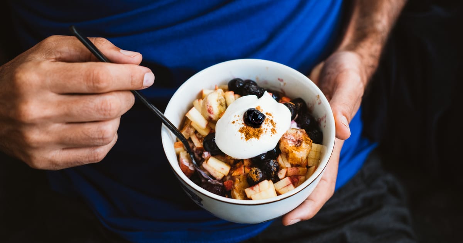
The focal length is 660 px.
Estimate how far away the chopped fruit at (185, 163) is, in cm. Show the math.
Endpoints: (180, 151), (190, 176)
True size ≈ 2.2 cm
Apparent size = √((190 − 180)² + (176 − 151)²) = 27 px
Distance = focal length × true size / apparent size = 660 × 2.2 / 27 = 53.8 cm
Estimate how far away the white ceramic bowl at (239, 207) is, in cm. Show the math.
Endpoints: (161, 134), (335, 134)
True size ≈ 14.2 cm
Apparent size = 335 − 161 = 174 px
Distance = focal length × true size / apparent size = 660 × 14.2 / 174 = 53.9 cm
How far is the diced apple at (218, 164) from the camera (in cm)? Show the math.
Endpoints: (205, 161), (229, 171)
True size ≈ 2.1 cm
Apparent size = √((229 − 205)² + (171 − 161)²) = 26 px
Distance = focal length × true size / apparent size = 660 × 2.1 / 26 = 53.3 cm
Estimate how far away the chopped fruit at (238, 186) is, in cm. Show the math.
Endpoints: (243, 173), (243, 199)
True size ≈ 2.0 cm
Apparent size = 199 − 173 = 26 px
Distance = focal length × true size / apparent size = 660 × 2.0 / 26 = 50.8 cm
